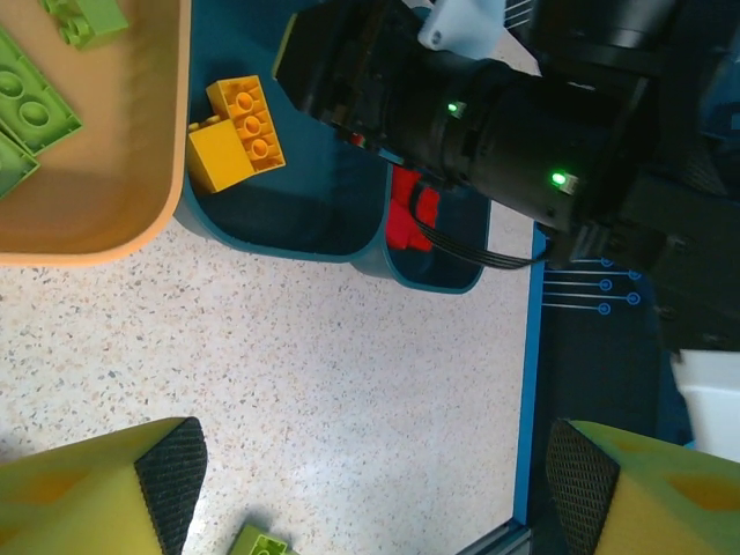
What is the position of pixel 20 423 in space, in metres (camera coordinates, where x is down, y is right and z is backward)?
(0.080, -0.191, -0.244)

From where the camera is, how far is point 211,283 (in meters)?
0.32

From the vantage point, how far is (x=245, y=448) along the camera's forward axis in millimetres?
345

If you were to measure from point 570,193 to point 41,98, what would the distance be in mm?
264

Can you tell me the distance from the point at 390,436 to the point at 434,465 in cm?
9.7

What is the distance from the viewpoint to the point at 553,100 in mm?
172

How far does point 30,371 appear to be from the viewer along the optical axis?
0.806 ft

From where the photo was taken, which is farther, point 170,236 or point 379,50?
point 170,236

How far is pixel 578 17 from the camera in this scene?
0.479 ft

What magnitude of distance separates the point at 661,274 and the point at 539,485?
68.9 cm

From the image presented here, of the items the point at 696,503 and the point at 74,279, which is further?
the point at 74,279

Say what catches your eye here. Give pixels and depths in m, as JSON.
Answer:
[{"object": "orange tub", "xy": [116, 237], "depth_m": 0.228}]

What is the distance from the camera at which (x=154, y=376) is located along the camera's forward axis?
294mm

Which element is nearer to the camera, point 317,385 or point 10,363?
point 10,363

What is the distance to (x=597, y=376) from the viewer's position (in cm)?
68.0

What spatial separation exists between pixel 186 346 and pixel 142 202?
10.9 centimetres

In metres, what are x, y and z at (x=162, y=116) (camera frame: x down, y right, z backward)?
(-0.087, -0.112, -0.242)

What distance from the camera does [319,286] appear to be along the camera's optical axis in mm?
393
